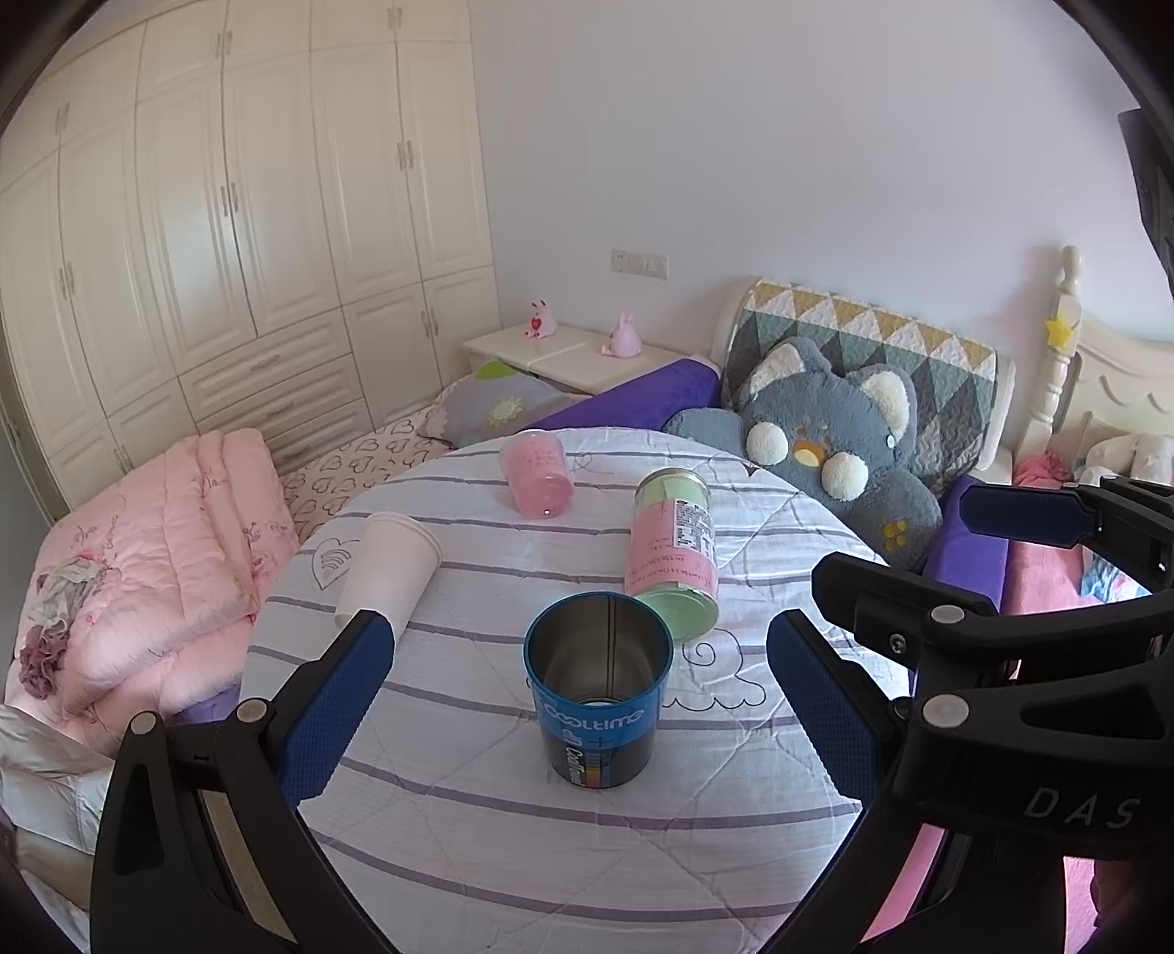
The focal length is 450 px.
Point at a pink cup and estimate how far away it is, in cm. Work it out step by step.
Location: (532, 459)
Endpoints: (525, 431), (547, 517)
Size in the image = sqrt((547 - 525)**2 + (517 - 431)**2) = 89 px
True size ~ 8.6 cm
Depth = focal length * true size / size in the image = 450 * 8.6 / 89 = 43.5 cm
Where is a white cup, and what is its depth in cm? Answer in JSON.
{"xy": [397, 558], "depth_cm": 32.0}
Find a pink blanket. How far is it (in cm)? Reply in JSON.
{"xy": [193, 538], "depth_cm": 69.1}
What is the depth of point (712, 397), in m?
1.055
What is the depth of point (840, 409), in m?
0.762
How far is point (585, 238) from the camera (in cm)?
152.5
